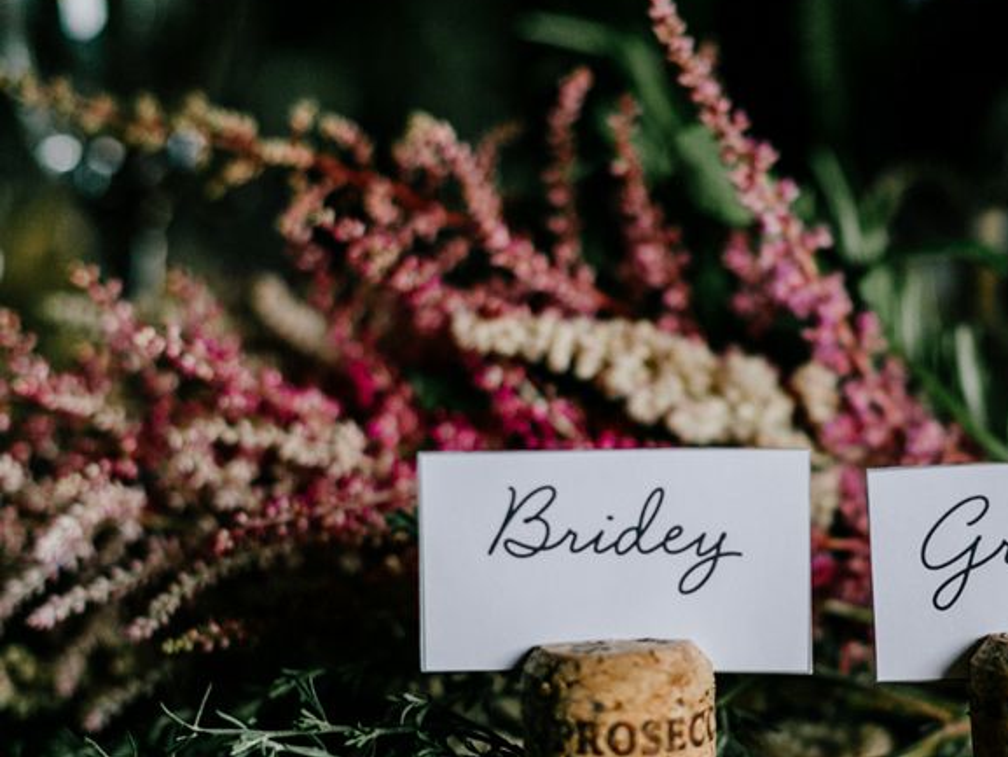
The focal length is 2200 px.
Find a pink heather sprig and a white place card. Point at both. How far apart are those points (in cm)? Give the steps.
Pink heather sprig: at (764, 201), depth ≈ 36.5 cm
White place card: at (615, 555), depth ≈ 33.7 cm
Difference across the image ≈ 6.2 cm
Depth difference = 36.5 - 33.7 = 2.8 cm
Straight-line distance = sqrt(difference across the image^2 + depth difference^2) = sqrt(6.2^2 + 2.8^2) = 6.8 cm
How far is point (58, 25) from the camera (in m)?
0.489
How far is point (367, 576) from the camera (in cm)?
38.2
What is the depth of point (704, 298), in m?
0.424
